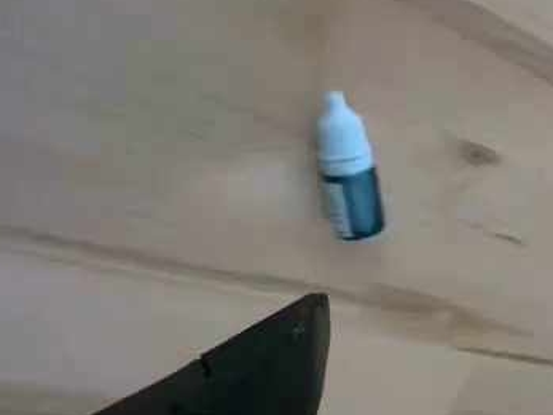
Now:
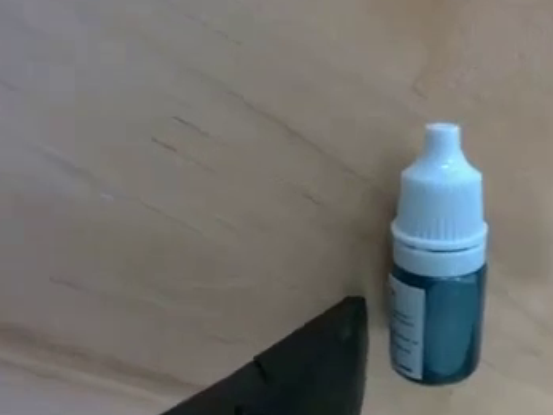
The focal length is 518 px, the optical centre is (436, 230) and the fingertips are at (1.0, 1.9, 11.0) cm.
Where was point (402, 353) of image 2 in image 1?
[337, 224]
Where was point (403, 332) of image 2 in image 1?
[334, 211]
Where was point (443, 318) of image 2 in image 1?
[356, 200]
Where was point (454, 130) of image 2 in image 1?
[341, 94]
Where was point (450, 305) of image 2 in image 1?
[358, 192]
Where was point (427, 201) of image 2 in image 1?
[331, 136]
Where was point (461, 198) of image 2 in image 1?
[350, 132]
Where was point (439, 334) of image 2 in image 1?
[356, 209]
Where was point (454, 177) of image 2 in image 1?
[345, 121]
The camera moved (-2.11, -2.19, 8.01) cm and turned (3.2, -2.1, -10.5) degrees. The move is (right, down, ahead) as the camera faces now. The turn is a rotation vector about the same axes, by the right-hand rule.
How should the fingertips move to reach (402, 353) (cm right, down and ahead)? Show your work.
In image 1: (337, 224)
Lens distortion: small
Without the rotation = (337, 224) rotated by (-3.2, 2.1, 10.5) degrees = (357, 237)
Shift in y = 237 − 353 = -116 px
Pixels from centre = 237 − 230 = 7 px
Depth = (focal length × move down − pixels from centre × move ahead) ÷ shift = (518 × (-2.19) − 7 × 8.01) ÷ (-116) = (-1134.42 − 56.07) ÷ (-116) = -1190.49 ÷ (-116) = 10.3 cm
Right of the camera = (x − centre x) × depth ÷ focal length = (402 − 436) × 10.3 ÷ 518 = -0.7 cm
Down from the camera = (y − centre y) × depth ÷ focal length = (353 − 230) × 10.3 ÷ 518 = 2.4 cm
Offset = (right, down, depth) − fingertips = (-0.7, 2.4, 10.3) − (1.0, 1.9, 11.0) = (-1.7, 0.5, -0.7) cm
Between the fingers? yes
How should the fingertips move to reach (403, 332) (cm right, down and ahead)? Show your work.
In image 1: (334, 211)
Lens distortion: small
Without the rotation = (334, 211) rotated by (-3.2, 2.1, 10.5) degrees = (356, 223)
Shift in y = 223 − 332 = -109 px
Pixels from centre = 223 − 230 = -7 px
Depth = (focal length × move down − pixels from centre × move ahead) ÷ shift = (518 × (-2.19) − (-7) × 8.01) ÷ (-109) = (-1134.42 − (-56.07)) ÷ (-109) = -1078.35 ÷ (-109) = 9.9 cm
Right of the camera = (x − centre x) × depth ÷ focal length = (403 − 436) × 9.9 ÷ 518 = -0.6 cm
Down from the camera = (y − centre y) × depth ÷ focal length = (332 − 230) × 9.9 ÷ 518 = 1.9 cm
Offset = (right, down, depth) − fingertips = (-0.6, 1.9, 9.9) − (1.0, 1.9, 11.0) = (-1.6, 0.0, -1.1) cm
Between the fingers? yes
